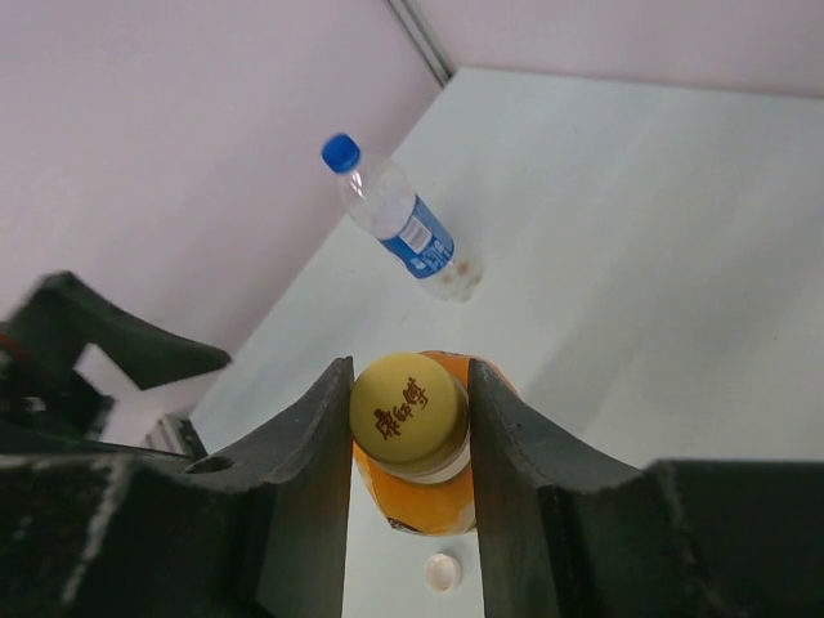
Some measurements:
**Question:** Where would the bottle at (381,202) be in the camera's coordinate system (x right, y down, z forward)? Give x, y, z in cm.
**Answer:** (-3.3, -9.9, 45.7)

